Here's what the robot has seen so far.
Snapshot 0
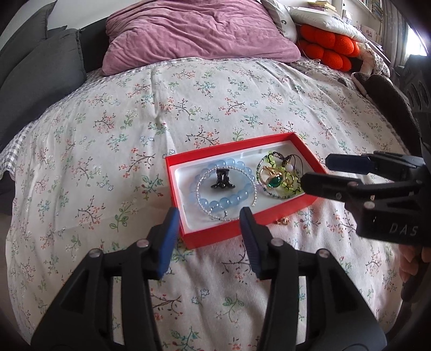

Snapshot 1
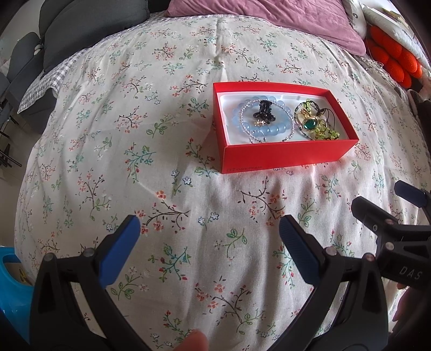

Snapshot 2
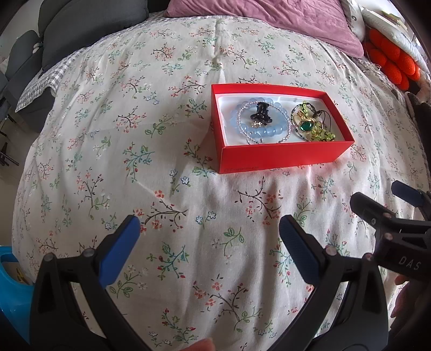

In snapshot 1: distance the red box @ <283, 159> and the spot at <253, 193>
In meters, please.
About 0.050 m.
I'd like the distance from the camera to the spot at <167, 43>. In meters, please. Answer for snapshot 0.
It's about 0.425 m away.
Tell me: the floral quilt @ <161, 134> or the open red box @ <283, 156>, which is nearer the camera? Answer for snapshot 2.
Closer: the open red box
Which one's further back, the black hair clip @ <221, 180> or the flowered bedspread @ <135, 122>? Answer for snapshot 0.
The flowered bedspread, I'd say.
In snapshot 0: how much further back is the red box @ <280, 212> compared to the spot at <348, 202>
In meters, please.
0.085 m more distance.
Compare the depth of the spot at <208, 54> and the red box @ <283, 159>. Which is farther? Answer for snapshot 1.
My answer is the spot at <208, 54>.
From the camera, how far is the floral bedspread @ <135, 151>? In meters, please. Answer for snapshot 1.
It's roughly 0.199 m from the lens.
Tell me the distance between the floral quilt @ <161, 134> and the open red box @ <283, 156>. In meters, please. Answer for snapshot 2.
They're about 0.152 m apart.
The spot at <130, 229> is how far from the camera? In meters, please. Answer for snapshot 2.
Approximately 0.090 m.
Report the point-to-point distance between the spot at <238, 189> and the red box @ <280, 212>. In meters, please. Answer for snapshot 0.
roughly 0.053 m
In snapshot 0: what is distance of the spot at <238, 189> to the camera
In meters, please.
About 0.174 m.
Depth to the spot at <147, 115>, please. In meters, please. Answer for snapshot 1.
That's 0.225 m.
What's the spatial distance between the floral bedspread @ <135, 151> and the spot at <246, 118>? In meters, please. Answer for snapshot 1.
Looks like 0.142 m.
